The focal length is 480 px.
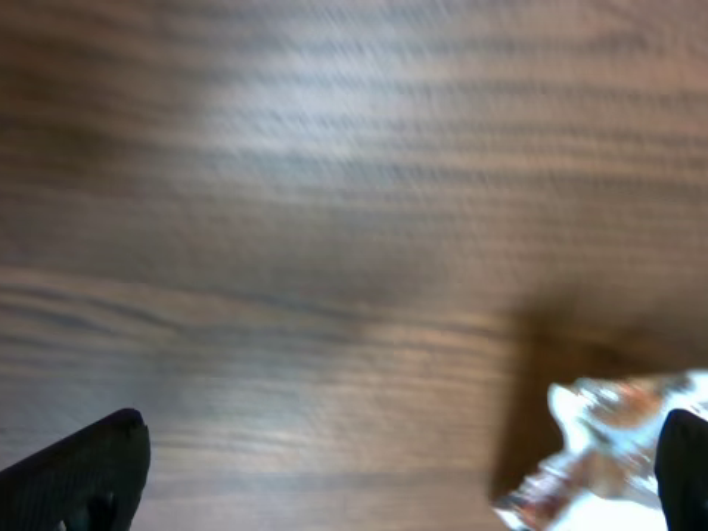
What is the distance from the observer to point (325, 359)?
0.572 ft

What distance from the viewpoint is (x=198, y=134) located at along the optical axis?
0.140 m

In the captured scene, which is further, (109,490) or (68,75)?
(68,75)

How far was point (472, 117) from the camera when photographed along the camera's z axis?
16.2 centimetres

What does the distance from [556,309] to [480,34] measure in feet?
0.374

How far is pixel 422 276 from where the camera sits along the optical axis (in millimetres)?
175

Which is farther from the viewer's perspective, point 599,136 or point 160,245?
point 599,136

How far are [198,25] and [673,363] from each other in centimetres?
25.8

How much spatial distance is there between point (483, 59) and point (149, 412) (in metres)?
0.160

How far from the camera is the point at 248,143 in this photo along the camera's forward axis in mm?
145

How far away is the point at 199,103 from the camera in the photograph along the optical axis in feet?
0.453

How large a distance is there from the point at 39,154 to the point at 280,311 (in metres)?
0.080

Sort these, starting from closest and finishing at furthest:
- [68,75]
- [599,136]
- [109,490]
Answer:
[109,490] < [68,75] < [599,136]

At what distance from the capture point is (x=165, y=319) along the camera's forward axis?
0.505ft

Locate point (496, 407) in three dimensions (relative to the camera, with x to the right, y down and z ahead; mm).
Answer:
(63, 63, 206)

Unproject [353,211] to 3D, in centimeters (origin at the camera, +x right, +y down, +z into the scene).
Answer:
(0.0, -1.8, 16.0)

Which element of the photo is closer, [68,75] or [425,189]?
[68,75]

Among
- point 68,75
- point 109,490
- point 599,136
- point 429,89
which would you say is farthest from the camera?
point 599,136

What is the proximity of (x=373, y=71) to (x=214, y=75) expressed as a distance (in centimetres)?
4.7

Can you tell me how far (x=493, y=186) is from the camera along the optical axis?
0.565 feet

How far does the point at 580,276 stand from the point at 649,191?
4.7 centimetres

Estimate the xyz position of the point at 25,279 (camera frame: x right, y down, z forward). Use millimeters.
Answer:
(-90, 4, 140)

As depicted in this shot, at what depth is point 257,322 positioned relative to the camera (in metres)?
0.163
